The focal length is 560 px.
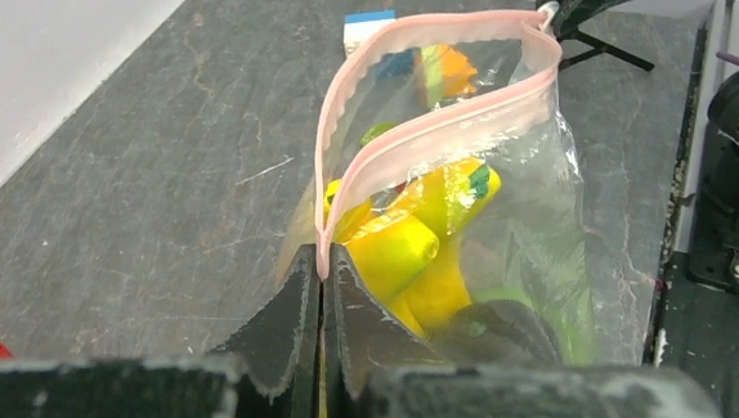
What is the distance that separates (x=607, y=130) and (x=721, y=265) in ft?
0.576

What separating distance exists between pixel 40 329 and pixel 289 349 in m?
0.542

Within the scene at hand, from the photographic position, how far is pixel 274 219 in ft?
1.856

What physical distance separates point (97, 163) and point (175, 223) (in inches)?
6.20

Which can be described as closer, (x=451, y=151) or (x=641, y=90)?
(x=451, y=151)

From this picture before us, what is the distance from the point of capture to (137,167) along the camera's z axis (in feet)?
2.083

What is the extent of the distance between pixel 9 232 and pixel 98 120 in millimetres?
181

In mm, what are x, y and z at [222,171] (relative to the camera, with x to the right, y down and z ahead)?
(-166, -42, 615)

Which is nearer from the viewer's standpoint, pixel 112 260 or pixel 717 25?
pixel 112 260

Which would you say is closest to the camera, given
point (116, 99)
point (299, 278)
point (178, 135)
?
point (299, 278)

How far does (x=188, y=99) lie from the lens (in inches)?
27.47

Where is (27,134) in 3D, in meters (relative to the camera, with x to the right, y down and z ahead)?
(-0.441, -0.096, 0.681)

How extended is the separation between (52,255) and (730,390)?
623mm

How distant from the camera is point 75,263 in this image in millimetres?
561

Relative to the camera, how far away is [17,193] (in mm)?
633

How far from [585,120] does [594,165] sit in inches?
2.48

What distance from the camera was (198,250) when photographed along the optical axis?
552 mm

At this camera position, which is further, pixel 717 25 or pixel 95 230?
pixel 717 25

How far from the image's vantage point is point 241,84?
704 mm

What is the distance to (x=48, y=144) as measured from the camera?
67.8 centimetres

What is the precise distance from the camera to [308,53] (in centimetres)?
72.4

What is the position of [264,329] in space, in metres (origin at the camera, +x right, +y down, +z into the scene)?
(-0.017, 0.019, 0.088)

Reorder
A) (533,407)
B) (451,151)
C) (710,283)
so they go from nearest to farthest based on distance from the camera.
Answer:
(533,407) < (451,151) < (710,283)
